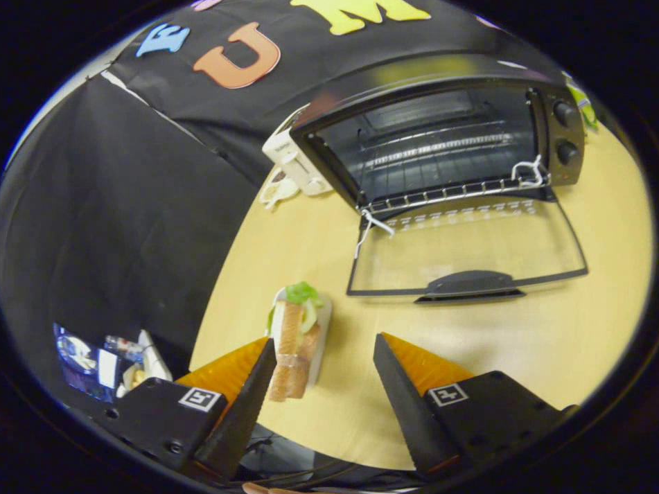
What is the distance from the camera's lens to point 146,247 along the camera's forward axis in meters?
0.703

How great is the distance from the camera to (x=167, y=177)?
2.296 ft

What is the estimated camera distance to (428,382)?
7.7 centimetres

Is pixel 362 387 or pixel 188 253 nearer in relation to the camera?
pixel 362 387

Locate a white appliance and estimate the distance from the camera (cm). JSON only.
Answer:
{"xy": [296, 161], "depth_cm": 35.3}

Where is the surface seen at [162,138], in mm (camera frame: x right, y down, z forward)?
(-671, -524, 629)

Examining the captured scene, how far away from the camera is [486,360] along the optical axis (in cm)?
15.6

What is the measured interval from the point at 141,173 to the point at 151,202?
15.3 cm

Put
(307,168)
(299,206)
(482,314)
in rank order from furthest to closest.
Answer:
(299,206)
(307,168)
(482,314)

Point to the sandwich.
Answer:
[296,338]

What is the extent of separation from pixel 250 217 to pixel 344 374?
0.495 metres

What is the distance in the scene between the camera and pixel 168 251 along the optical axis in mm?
769

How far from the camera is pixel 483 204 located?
9.85 inches

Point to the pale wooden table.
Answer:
(567, 331)

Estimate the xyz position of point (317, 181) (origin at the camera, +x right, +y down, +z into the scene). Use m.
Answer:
(-0.022, -0.139, 0.405)

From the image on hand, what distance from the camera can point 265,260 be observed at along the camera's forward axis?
431mm

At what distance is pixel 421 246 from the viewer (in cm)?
27.1

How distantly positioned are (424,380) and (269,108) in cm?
82.3

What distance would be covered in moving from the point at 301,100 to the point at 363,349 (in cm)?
74.2

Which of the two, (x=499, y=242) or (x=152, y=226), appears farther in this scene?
(x=152, y=226)
